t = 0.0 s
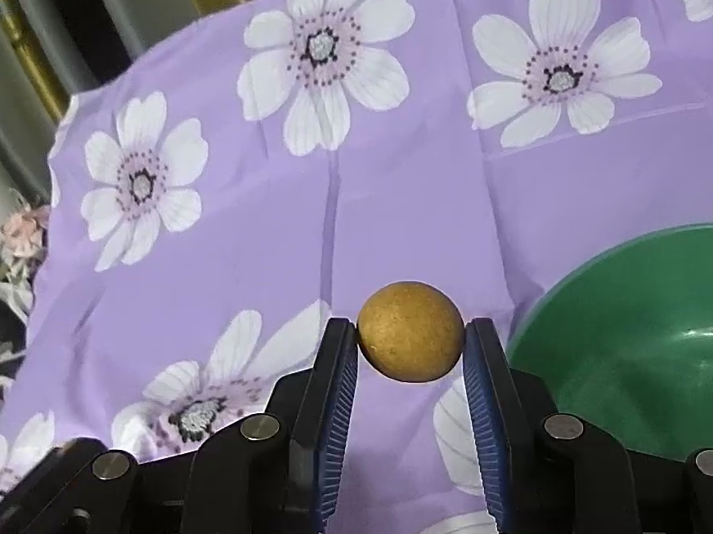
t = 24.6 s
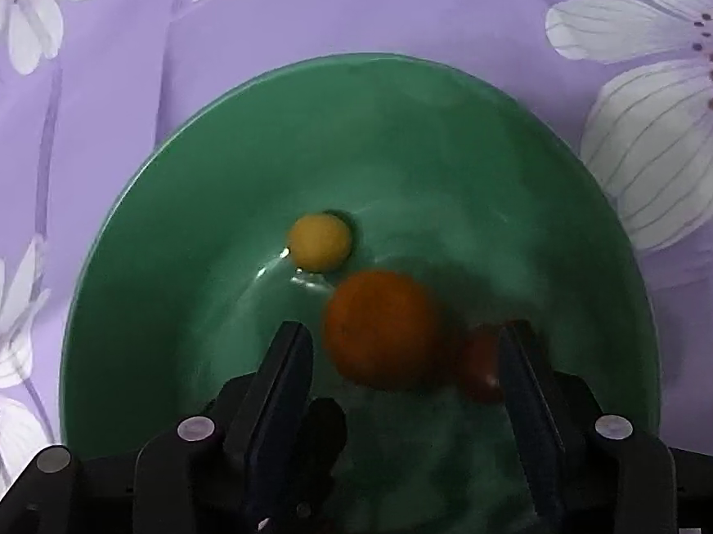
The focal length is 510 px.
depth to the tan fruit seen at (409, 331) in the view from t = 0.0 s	11.1 centimetres.
